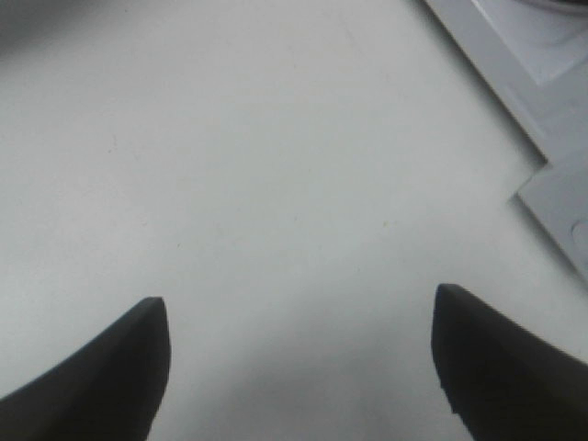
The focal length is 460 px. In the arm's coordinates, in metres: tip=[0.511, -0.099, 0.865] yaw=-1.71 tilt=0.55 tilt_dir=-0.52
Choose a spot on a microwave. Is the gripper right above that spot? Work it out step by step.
Microwave: pixel (514, 63)
Where the gripper would land: (234, 295)
Offset right in the image ~ 0.135 m
Offset up in the image ~ 0.120 m
Image right, in the arm's axes = (cos(yaw), sin(yaw)) = (cos(-1.71), sin(-1.71)) = (-0.139, -0.990)
Image up, in the arm's axes = (-sin(yaw), cos(yaw)) = (0.990, -0.139)
Move = offset right * image right + offset up * image up = 0.135 * (-0.139, -0.990) + 0.120 * (0.990, -0.139) = (0.100, -0.150) m
Target = tip + move = (0.511, -0.099) + (0.100, -0.150) = (0.611, -0.249) m
Length of the move = sqrt(0.100**2 + (-0.150)**2) = 0.180 m
Lined up (within 0.02 m)? 0.180 >= 0.02, so no
